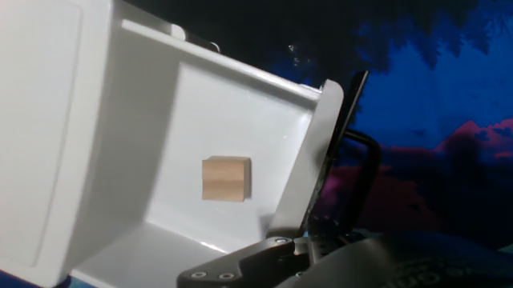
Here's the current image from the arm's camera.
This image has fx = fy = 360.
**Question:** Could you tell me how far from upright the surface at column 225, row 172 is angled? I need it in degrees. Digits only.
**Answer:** 84

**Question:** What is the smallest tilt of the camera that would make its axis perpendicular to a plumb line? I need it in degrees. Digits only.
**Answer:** 77

